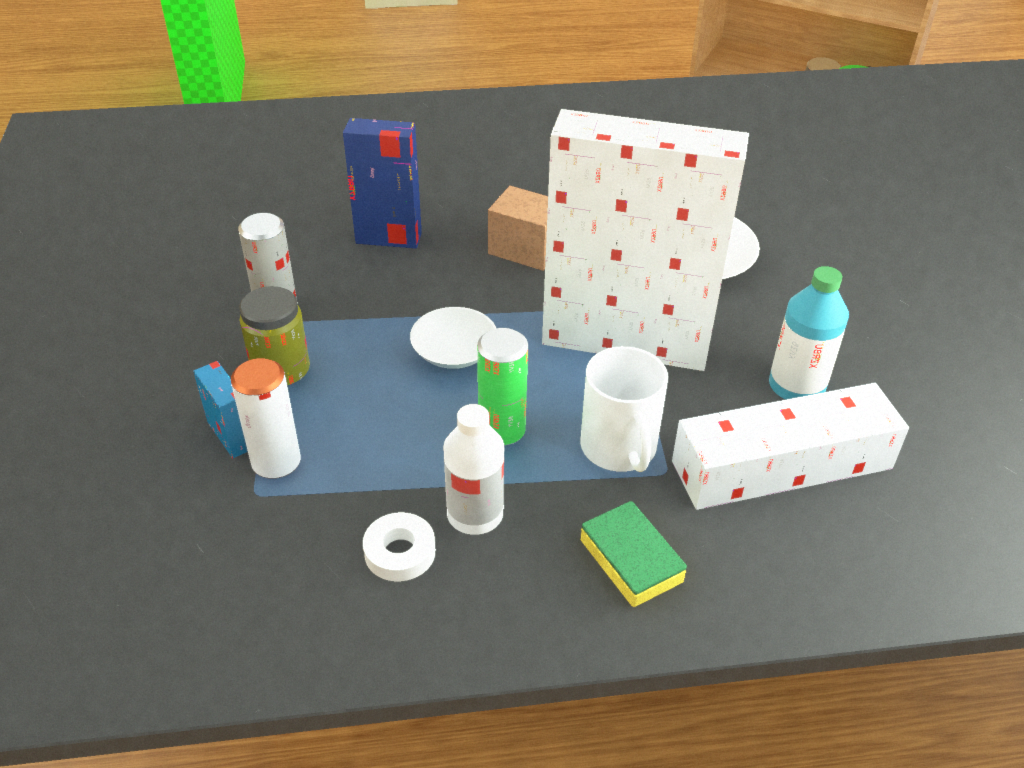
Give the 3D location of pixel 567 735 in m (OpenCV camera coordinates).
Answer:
(0.086, 0.544, 1.600)

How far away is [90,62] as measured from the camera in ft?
10.360

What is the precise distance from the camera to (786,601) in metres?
1.009

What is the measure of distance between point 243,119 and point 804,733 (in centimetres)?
131.2

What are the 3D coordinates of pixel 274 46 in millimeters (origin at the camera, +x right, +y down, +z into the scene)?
(-746, -1060, 3248)

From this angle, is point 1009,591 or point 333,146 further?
point 333,146

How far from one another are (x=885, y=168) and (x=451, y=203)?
66.4 centimetres

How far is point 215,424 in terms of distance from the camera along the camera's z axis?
113.7 centimetres

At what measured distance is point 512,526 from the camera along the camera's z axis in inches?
42.19

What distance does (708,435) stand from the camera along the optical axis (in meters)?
1.076

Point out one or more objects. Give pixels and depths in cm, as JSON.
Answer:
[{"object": "box", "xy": [787, 445], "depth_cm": 106.8}]

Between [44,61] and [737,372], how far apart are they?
2739mm

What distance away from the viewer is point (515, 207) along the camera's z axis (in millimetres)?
1360

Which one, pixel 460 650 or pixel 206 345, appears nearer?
pixel 460 650

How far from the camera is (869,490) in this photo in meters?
1.112

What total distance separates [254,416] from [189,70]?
1.858 metres

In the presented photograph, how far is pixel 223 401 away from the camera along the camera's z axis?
108.4cm

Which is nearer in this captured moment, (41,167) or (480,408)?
(480,408)
